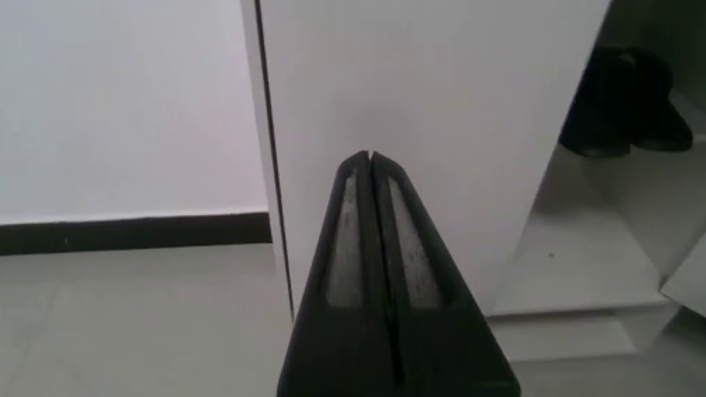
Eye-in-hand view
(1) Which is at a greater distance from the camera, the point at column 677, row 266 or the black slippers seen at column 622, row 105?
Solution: the point at column 677, row 266
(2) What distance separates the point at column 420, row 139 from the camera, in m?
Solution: 0.326 m
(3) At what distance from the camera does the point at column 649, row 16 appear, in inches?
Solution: 21.4 in
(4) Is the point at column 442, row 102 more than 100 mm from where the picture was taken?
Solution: yes
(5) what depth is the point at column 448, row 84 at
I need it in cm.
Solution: 29.8 cm
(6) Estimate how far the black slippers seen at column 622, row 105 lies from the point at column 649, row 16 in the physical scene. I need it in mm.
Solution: 177 mm
